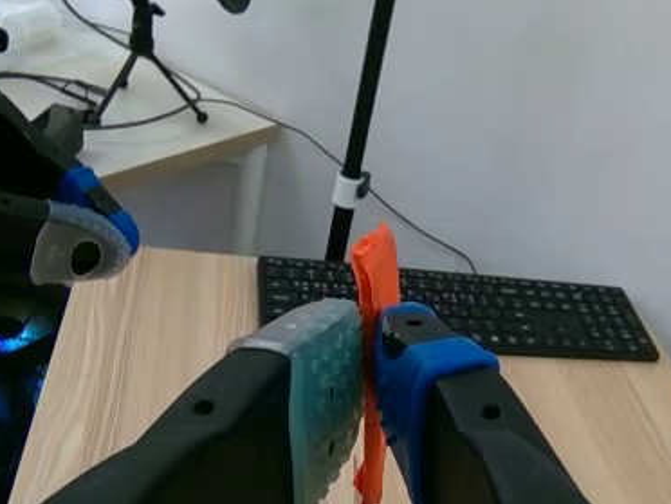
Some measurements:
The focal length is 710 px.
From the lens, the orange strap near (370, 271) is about 12.5 cm away.
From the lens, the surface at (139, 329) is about 61.7 cm away.
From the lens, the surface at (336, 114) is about 93.2 cm away.
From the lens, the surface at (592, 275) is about 81.2 cm away.
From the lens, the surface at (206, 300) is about 66.6 cm away.
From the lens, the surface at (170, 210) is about 108.4 cm away.
